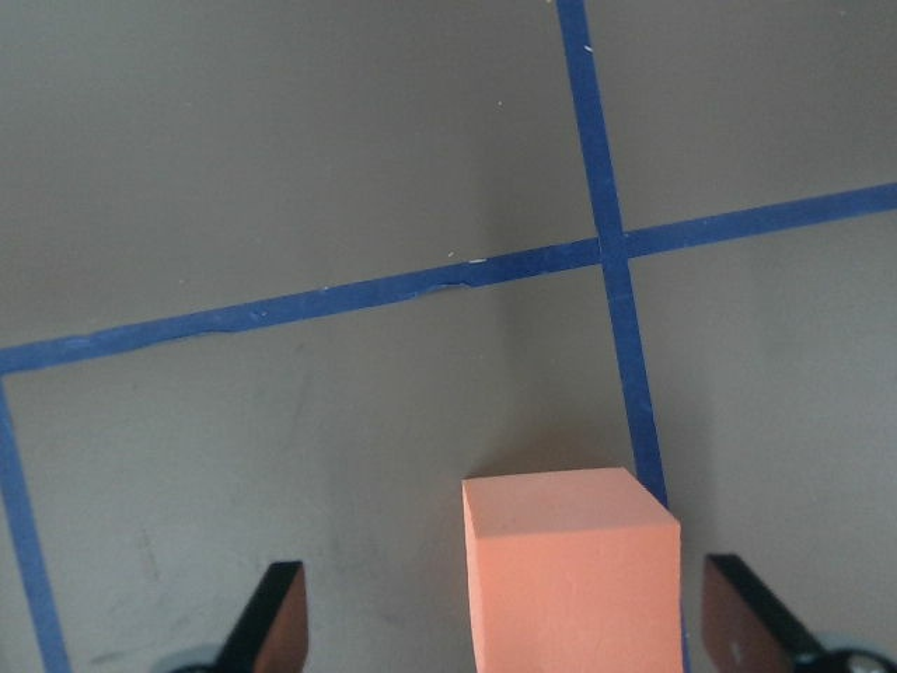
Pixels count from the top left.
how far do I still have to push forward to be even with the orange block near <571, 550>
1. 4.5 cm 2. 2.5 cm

2. 2.5 cm

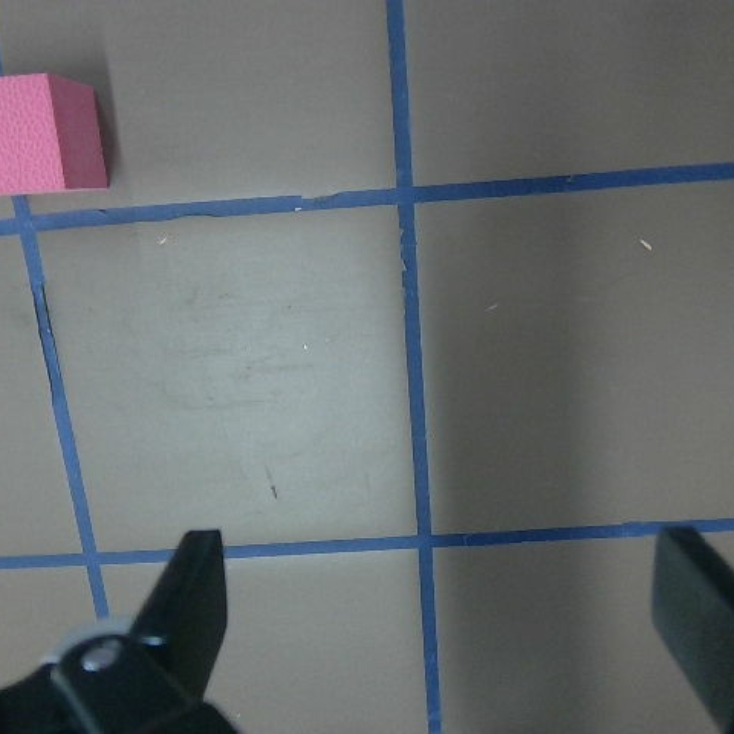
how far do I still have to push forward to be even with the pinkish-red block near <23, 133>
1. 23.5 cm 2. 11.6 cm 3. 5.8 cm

1. 23.5 cm

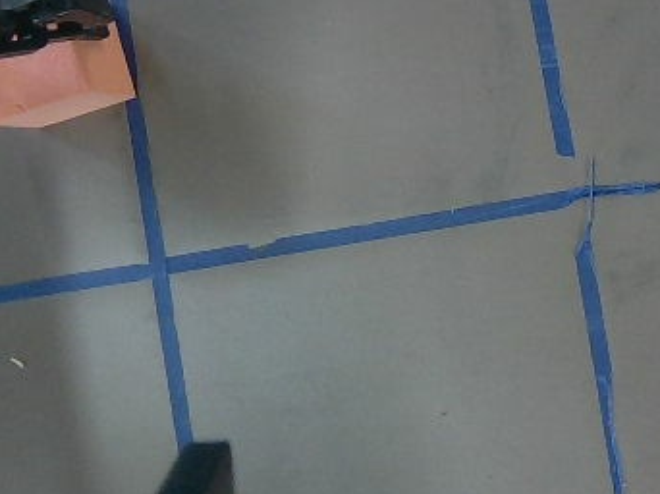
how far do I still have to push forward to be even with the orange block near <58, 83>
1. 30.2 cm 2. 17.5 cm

1. 30.2 cm

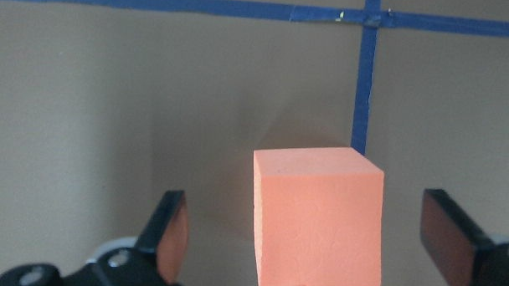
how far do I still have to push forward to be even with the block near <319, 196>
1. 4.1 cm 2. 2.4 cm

2. 2.4 cm

